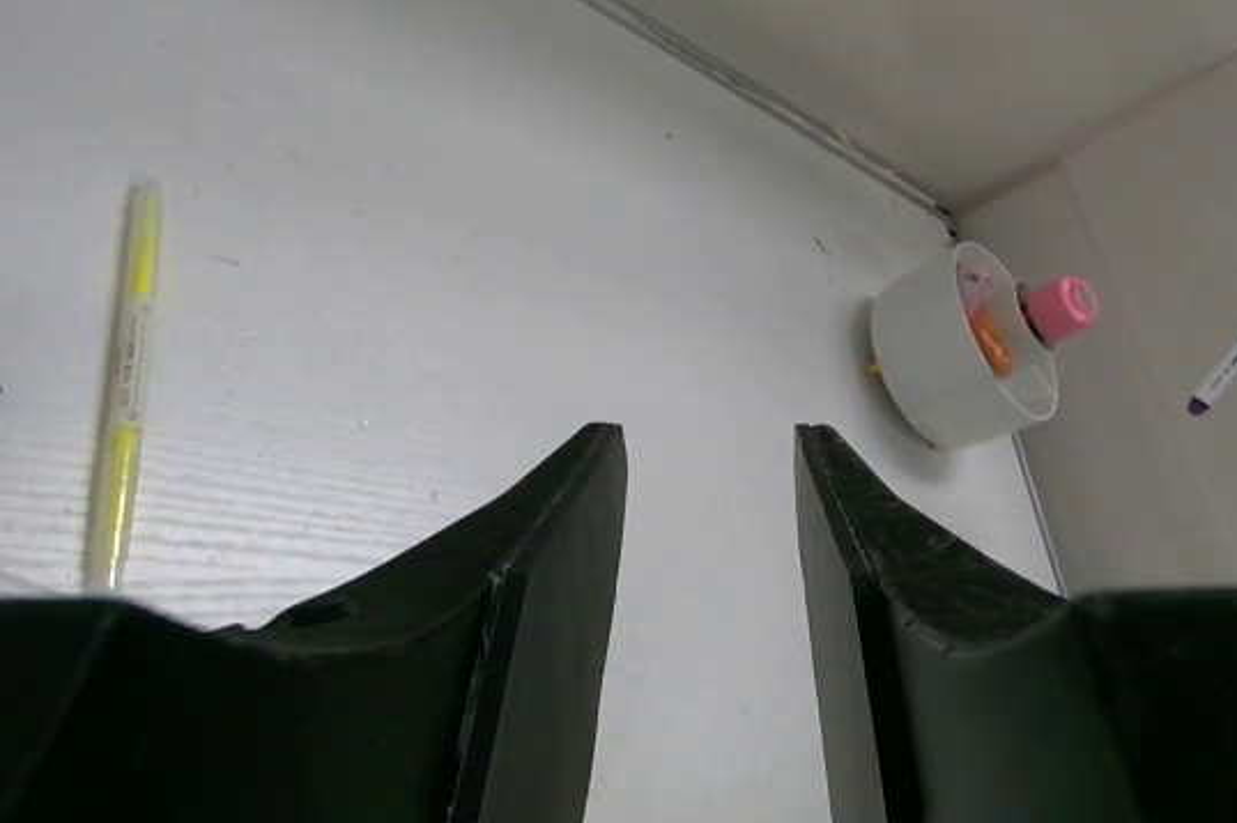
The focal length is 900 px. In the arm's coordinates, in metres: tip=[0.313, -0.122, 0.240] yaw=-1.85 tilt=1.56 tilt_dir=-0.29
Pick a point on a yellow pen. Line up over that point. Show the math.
Yellow pen: pixel (116, 477)
Spot straight below the gripper: (184, 717)
Offset right in the picture ≈ -0.046 m
Offset up in the picture ≈ 0.064 m
Picture right, in the arm's axes = (cos(yaw), sin(yaw)) = (cos(-1.85), sin(-1.85)) = (-0.276, -0.961)
Picture up, in the arm's axes = (-sin(yaw), cos(yaw)) = (0.961, -0.276)
Move = offset right × picture right + offset up × picture up = -0.046 × (-0.276, -0.961) + 0.064 × (0.961, -0.276) = (0.074, 0.027) m
Goal = tip + move = (0.313, -0.122) + (0.074, 0.027) = (0.387, -0.095) m
Distance to move = √(0.074² + 0.027²) = 0.079 m
Lined up to begin with (within 0.02 m)? 0.079 ≥ 0.02, so no
